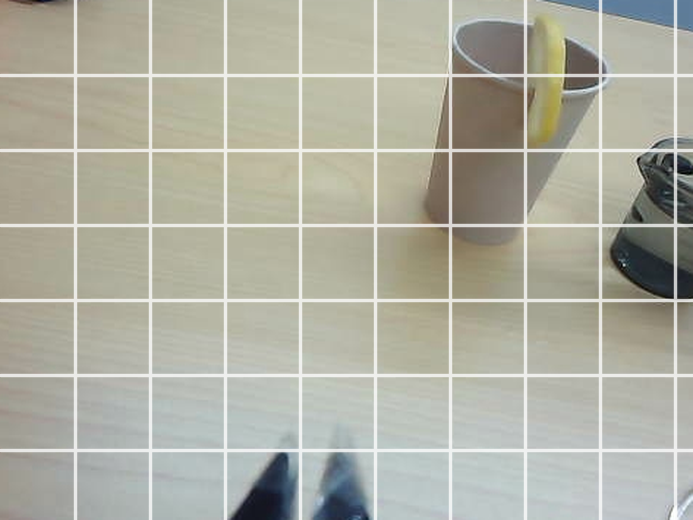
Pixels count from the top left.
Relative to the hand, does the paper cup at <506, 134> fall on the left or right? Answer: right
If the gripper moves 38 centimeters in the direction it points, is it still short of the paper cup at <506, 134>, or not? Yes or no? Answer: no
